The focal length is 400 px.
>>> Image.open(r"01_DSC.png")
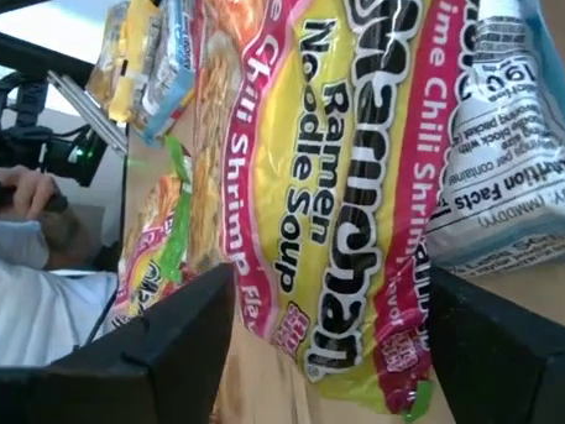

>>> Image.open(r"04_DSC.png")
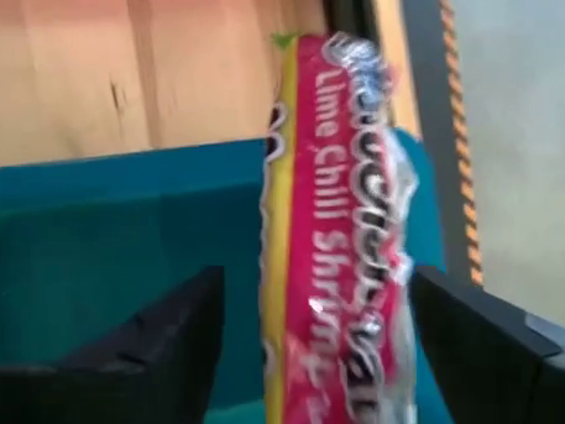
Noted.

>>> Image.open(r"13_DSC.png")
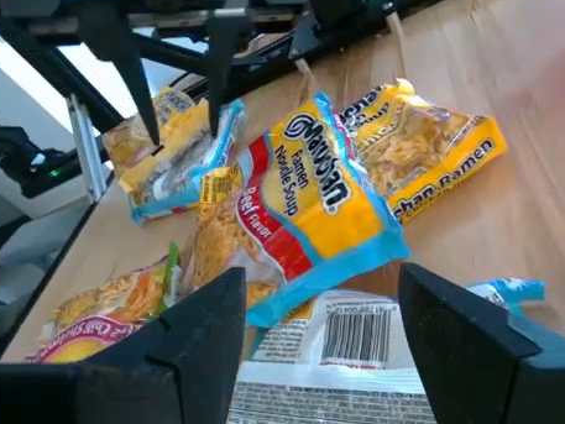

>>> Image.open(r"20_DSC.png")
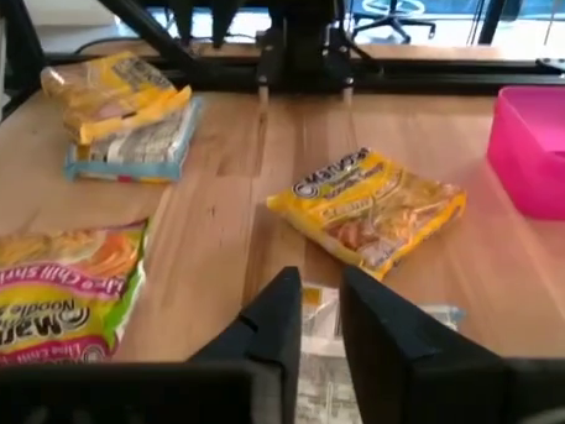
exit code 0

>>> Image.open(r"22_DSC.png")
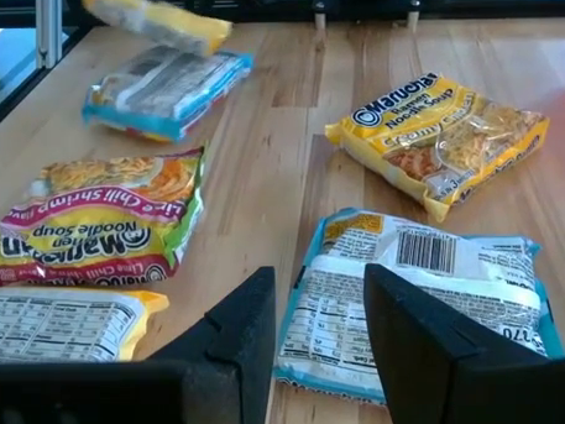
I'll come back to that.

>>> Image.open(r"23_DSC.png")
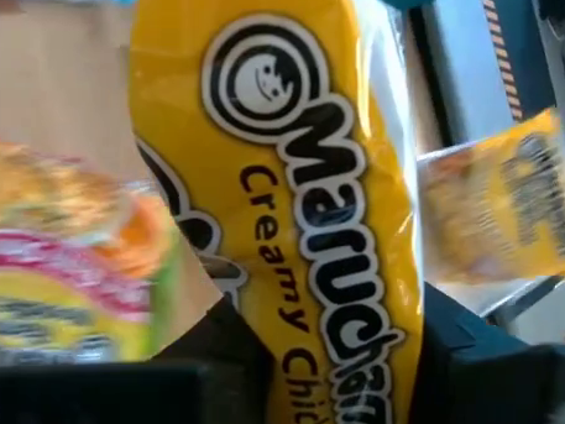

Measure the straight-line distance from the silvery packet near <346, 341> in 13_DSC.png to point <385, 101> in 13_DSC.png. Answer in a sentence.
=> The distance of the silvery packet near <346, 341> in 13_DSC.png from point <385, 101> in 13_DSC.png is about 167 millimeters.
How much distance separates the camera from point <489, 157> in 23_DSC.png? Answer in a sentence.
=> The camera sees point <489, 157> in 23_DSC.png at a depth of 310 millimeters.
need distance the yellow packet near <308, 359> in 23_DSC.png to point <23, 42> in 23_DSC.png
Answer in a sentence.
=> The direct distance between the yellow packet near <308, 359> in 23_DSC.png and point <23, 42> in 23_DSC.png works out to 241 millimeters.
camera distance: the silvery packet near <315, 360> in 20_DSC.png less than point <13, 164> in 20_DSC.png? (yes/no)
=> yes
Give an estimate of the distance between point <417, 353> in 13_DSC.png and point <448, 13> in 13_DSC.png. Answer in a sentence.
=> The straight-line distance between point <417, 353> in 13_DSC.png and point <448, 13> in 13_DSC.png is 379 millimeters.
